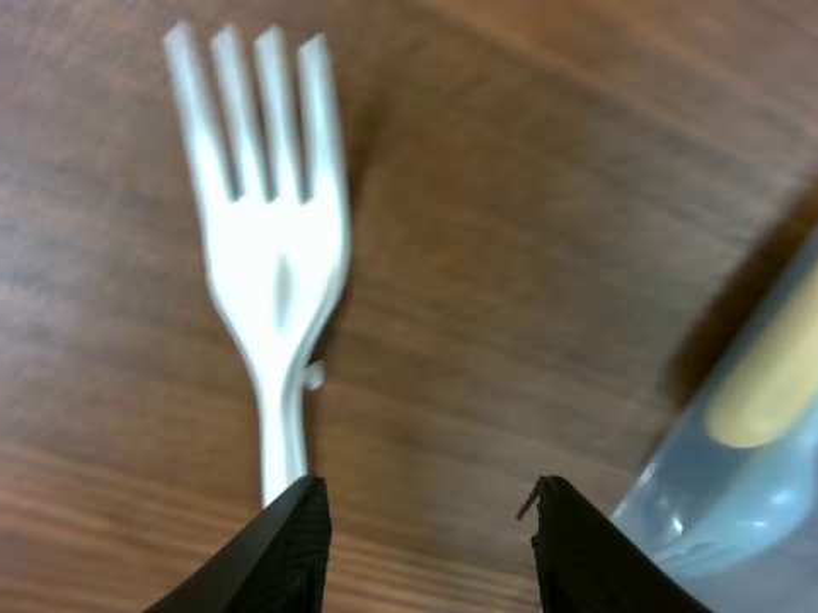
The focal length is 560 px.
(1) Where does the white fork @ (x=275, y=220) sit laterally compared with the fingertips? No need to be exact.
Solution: Left by 31 millimetres.
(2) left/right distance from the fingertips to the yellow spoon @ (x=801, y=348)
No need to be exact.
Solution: Right by 84 millimetres.
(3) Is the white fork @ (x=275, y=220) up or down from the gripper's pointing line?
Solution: Up.
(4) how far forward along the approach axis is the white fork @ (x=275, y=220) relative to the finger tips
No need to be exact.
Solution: 35 millimetres.
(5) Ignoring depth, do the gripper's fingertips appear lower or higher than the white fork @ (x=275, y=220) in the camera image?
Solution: Lower.
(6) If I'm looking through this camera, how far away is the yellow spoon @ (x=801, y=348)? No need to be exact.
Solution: 124 millimetres.
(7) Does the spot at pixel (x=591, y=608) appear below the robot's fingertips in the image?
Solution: Yes.
